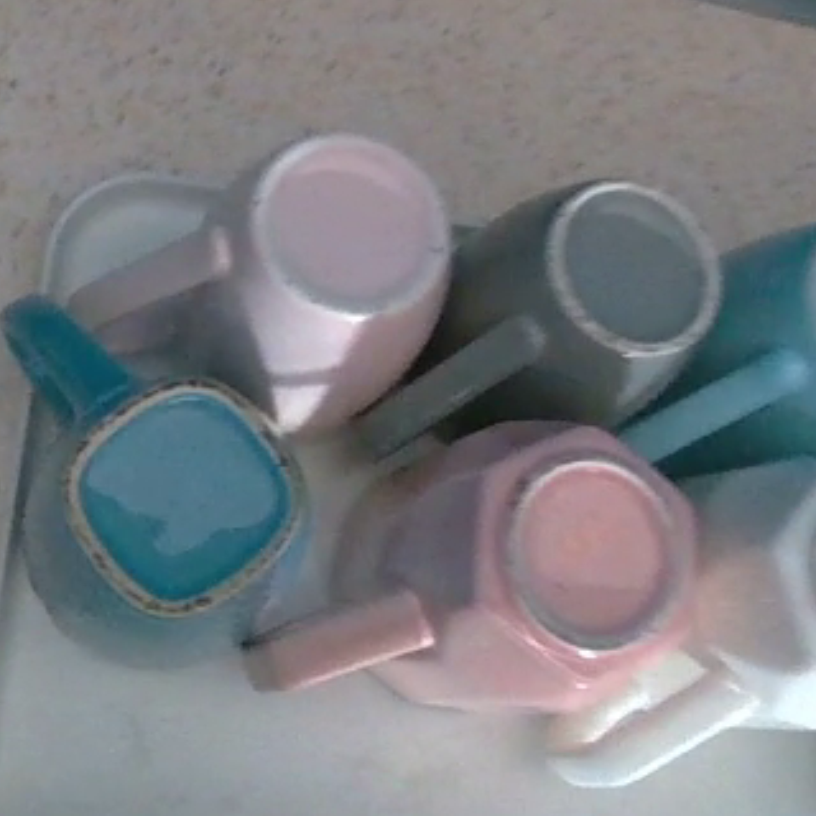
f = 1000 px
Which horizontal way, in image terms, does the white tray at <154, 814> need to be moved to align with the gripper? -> right
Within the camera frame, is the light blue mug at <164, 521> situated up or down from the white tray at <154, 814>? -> up
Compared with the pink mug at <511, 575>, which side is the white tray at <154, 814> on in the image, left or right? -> left
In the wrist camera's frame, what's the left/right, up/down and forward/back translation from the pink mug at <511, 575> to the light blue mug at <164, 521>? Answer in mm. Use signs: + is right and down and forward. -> -79, -14, -9
